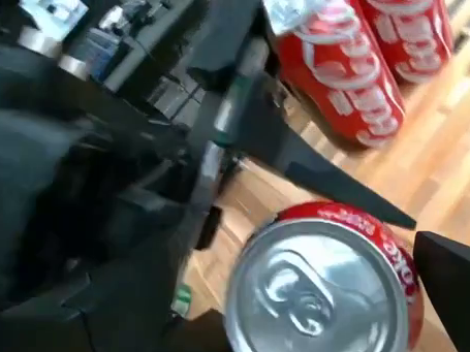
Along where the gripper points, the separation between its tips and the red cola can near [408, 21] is 15cm.
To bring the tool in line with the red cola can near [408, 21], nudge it right.
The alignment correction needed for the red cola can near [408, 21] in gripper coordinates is 8cm right and 8cm up.
